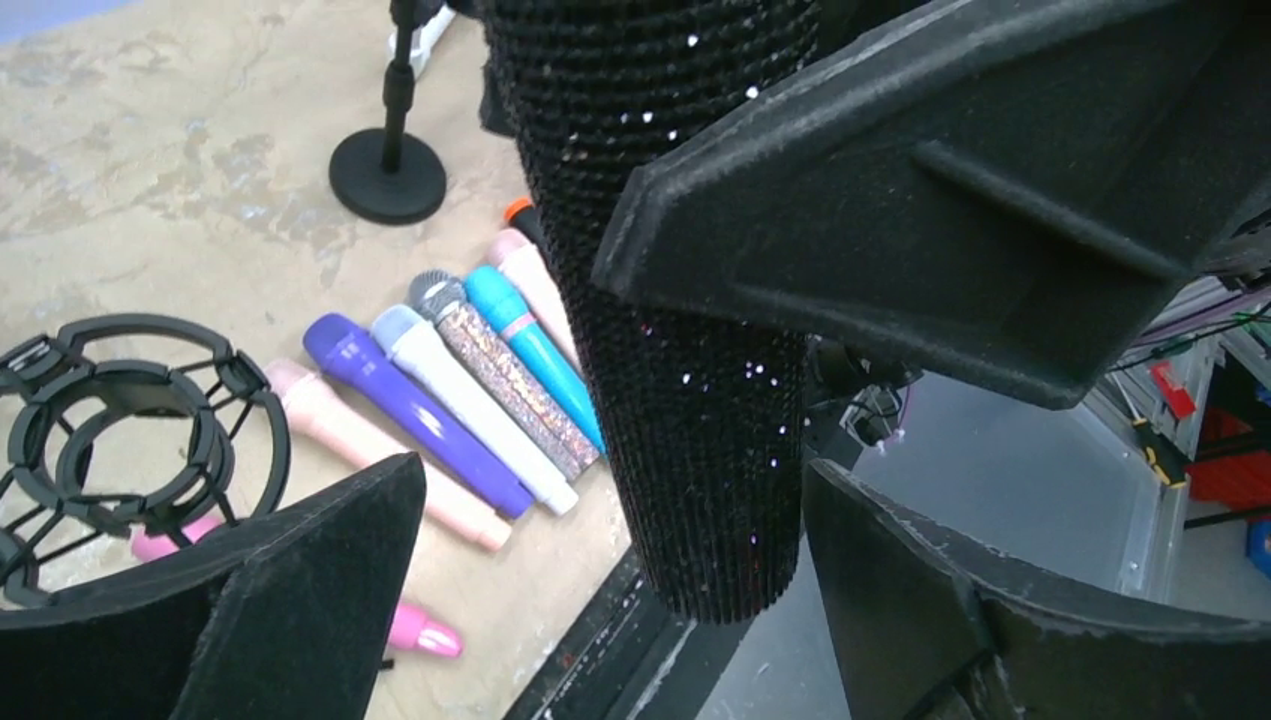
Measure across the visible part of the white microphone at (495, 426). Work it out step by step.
Actual size: about 23.4 cm
Edge pixels: (382, 313), (574, 505)
Apparent size = sqrt((574 - 382)^2 + (505 - 313)^2) = 272 px
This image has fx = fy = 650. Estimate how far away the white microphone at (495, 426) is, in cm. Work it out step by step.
Distance from the camera = focal length * actual size / apparent size = 650 * 23.4 / 272 = 55.9 cm
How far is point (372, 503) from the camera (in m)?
0.118
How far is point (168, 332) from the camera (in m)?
0.240
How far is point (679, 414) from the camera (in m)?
0.100
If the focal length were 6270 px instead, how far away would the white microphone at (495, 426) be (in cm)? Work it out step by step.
Distance from the camera = focal length * actual size / apparent size = 6270 * 23.4 / 272 = 539.4 cm
